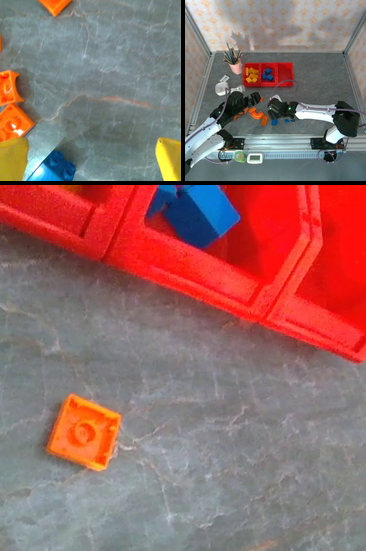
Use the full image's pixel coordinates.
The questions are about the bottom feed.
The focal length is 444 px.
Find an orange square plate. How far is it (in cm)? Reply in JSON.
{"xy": [83, 431], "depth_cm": 24.1}
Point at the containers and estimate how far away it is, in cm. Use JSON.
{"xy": [347, 255], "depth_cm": 41.3}
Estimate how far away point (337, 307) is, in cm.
40.8
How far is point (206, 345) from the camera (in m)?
0.32
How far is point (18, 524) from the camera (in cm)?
21.6
